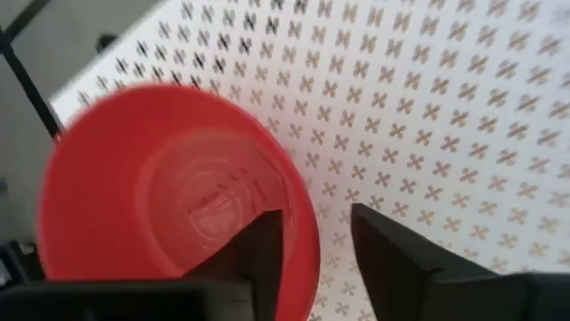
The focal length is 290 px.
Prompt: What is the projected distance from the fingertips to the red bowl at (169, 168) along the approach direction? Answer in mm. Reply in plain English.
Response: Only counting the approach direction, the red bowl at (169, 168) is forward of the fingertip plane by 37 millimetres.

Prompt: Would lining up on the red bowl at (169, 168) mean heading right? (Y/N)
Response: N.

